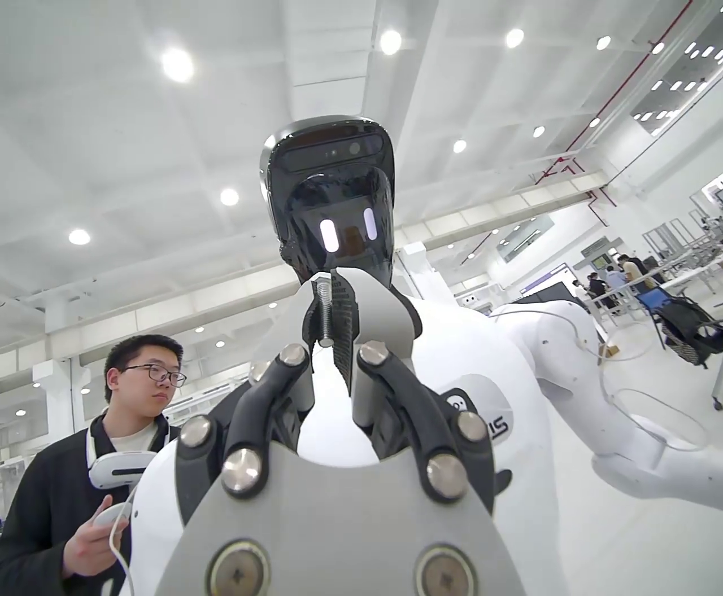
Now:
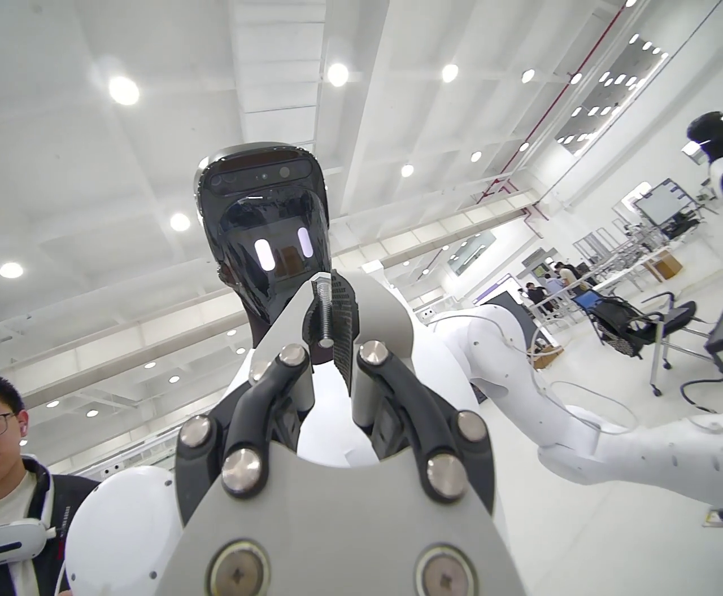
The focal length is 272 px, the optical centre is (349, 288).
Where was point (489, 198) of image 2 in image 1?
[550, 178]
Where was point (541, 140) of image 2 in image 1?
[615, 115]
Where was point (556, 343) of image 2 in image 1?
[611, 343]
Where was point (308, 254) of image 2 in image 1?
[372, 235]
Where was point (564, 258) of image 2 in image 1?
[630, 249]
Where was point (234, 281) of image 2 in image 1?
[295, 259]
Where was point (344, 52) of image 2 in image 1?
[398, 17]
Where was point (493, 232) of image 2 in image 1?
[551, 217]
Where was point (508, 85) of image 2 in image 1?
[579, 53]
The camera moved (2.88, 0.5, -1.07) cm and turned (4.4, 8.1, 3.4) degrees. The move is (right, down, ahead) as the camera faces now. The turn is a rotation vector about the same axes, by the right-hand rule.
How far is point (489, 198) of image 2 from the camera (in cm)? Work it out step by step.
Match in image 1: (550, 178)
Lens distortion: too large to triangulate
Estimated depth ≈ 756.4 cm
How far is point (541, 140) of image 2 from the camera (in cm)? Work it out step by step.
Match in image 1: (615, 115)
Lens distortion: too large to triangulate
Estimated depth ≈ 637.6 cm
